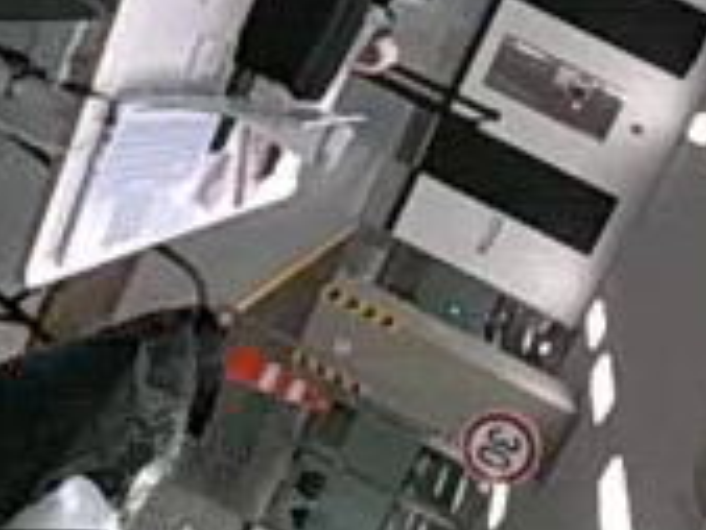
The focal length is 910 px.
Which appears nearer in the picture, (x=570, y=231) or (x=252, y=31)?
(x=252, y=31)

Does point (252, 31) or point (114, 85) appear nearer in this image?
point (114, 85)

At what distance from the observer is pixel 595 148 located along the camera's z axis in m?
8.975

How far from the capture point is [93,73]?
1.091m

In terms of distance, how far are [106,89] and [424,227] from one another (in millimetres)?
8412

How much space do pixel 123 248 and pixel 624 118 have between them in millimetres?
8195

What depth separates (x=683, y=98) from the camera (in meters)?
8.723

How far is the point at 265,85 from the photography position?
156.8 centimetres

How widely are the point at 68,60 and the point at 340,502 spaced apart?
30.663 ft

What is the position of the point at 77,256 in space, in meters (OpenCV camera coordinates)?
(-0.367, -0.011, 1.262)

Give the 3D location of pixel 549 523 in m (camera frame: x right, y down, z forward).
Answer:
(1.500, 1.971, 6.728)

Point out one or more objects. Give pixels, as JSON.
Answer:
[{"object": "dark package", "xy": [31, 431]}]

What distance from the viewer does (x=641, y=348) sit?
649.5cm

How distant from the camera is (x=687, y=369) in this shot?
519.2 cm

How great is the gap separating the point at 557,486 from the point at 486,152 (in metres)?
3.648

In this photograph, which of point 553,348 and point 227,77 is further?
point 553,348

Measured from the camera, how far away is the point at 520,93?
354.74 inches

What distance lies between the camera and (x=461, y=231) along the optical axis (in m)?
9.403
